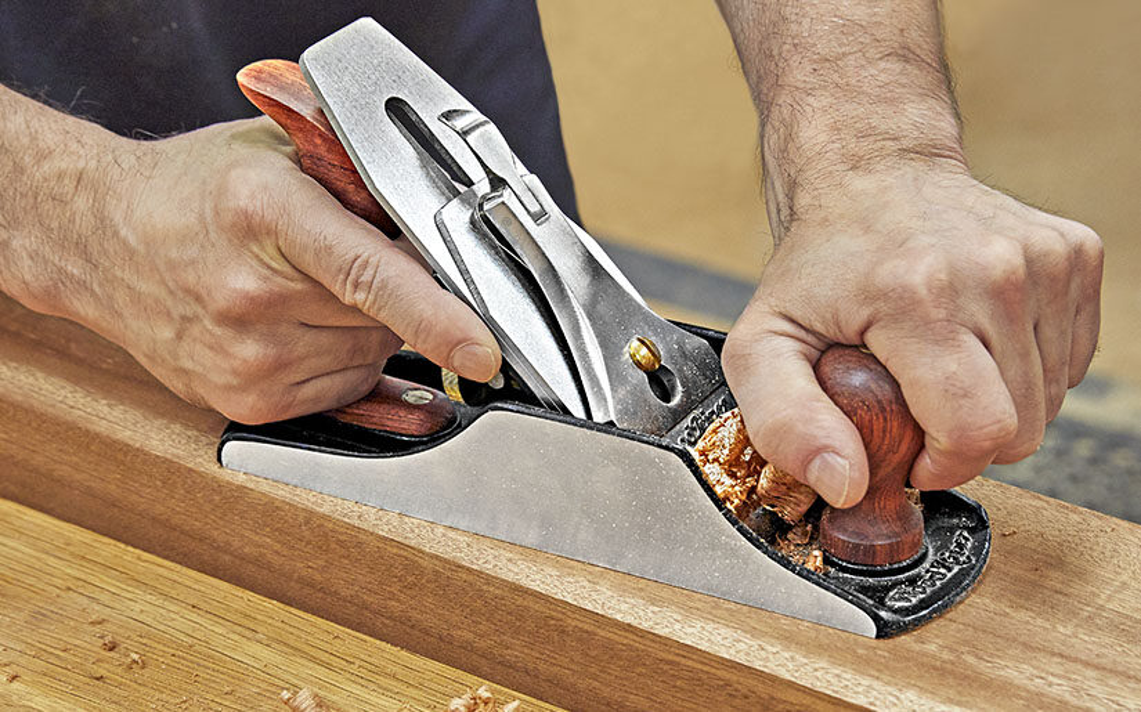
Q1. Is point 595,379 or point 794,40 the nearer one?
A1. point 595,379

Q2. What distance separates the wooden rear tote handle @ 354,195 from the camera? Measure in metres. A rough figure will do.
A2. 0.58 meters

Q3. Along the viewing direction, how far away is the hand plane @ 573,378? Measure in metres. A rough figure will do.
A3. 0.56 meters

